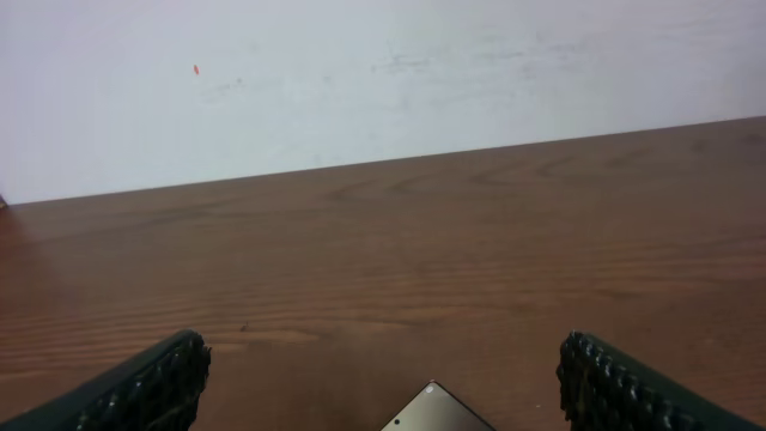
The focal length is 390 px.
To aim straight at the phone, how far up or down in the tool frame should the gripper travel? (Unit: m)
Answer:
0.145 m down.
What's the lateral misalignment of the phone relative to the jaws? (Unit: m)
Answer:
0.031 m right.
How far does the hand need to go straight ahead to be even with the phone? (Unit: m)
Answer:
0.093 m.
